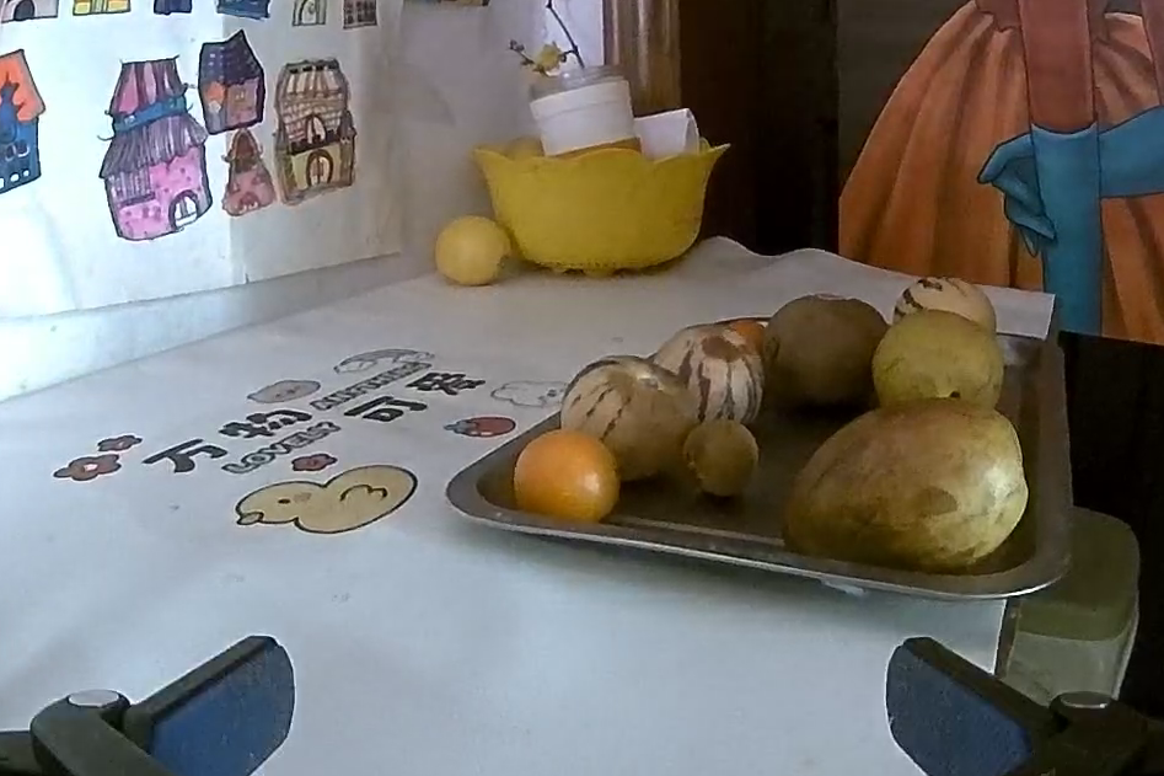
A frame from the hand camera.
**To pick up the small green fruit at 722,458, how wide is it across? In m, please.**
I'd estimate 0.026 meters.

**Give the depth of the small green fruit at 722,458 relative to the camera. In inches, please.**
12.6 inches from the camera.

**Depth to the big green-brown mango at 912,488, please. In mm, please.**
236 millimeters, roughly.

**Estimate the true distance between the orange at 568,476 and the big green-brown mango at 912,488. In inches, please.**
Around 4.4 inches, point to point.

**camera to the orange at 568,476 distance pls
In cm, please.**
I'd estimate 29.7 centimeters.

